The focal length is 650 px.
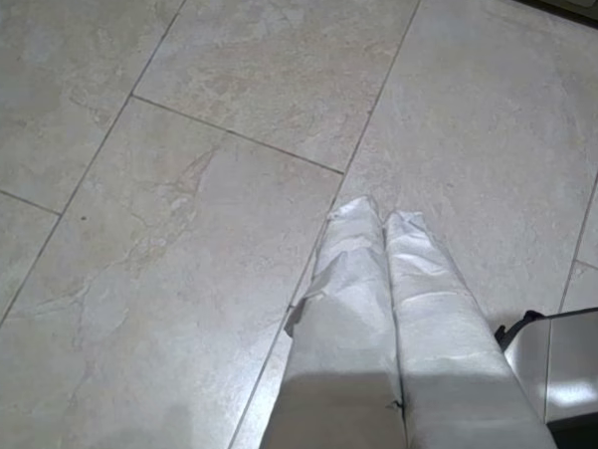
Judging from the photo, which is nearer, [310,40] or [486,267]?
[486,267]

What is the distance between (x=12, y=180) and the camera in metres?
0.92

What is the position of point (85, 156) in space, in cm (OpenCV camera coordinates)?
(-30.4, -9.5, 93.7)

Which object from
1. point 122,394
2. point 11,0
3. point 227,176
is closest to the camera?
point 122,394

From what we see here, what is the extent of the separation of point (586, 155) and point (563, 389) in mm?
476

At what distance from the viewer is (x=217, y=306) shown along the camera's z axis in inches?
33.78

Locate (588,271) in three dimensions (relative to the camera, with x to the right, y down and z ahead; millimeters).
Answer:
(397, 64, 869)

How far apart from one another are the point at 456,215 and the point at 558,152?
0.18 metres

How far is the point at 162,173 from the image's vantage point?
3.044 feet

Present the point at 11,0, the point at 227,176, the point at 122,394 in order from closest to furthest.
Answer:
the point at 122,394, the point at 227,176, the point at 11,0

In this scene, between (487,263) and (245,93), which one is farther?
(245,93)

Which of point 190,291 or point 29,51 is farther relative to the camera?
point 29,51

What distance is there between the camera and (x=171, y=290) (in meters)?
0.87

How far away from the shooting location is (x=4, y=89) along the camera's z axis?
38.41 inches

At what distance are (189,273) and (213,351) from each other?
0.11 meters

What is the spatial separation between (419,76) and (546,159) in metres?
0.23

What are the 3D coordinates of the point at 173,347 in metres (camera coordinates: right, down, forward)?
(-0.162, 0.161, 0.839)

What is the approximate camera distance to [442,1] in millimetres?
1032

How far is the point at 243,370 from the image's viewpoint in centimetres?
82.7

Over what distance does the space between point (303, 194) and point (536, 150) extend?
0.35 m

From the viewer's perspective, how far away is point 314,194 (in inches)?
36.02

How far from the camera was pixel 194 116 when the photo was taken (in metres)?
0.96

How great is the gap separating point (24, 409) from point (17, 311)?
0.13 meters
